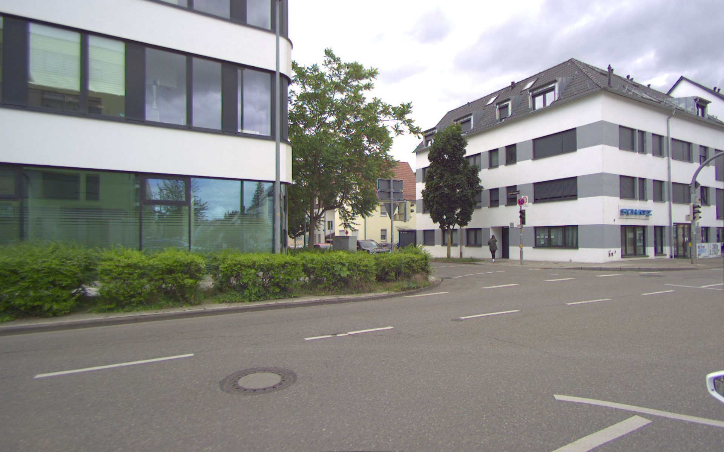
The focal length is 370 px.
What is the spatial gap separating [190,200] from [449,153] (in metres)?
18.4

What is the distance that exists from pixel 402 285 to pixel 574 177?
15872 mm

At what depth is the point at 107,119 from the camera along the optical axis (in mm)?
10649

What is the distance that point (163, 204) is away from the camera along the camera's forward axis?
37.7 feet

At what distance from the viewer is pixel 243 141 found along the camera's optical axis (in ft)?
41.2

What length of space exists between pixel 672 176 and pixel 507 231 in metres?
11.1

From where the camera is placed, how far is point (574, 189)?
21.7 m

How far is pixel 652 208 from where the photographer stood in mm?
23190

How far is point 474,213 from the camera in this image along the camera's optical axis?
28.5 meters

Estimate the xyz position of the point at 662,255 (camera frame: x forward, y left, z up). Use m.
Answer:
(22.26, -17.87, -1.53)

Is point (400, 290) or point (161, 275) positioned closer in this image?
point (161, 275)

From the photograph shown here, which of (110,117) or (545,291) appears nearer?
(545,291)

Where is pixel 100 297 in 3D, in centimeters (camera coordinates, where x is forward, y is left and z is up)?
(781, 557, -139)

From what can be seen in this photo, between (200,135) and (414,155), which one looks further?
(414,155)

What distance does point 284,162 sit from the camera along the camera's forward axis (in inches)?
526

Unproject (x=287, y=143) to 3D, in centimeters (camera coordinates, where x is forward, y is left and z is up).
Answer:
(1362, 285, 300)

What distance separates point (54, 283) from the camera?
721 cm

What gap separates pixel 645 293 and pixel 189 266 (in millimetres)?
10888

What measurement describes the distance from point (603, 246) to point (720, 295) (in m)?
13.1

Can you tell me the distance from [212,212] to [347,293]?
558cm

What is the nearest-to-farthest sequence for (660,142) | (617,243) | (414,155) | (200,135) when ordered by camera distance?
(200,135), (617,243), (660,142), (414,155)

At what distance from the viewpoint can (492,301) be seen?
27.1 ft

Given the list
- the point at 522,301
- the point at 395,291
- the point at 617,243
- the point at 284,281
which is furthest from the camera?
the point at 617,243
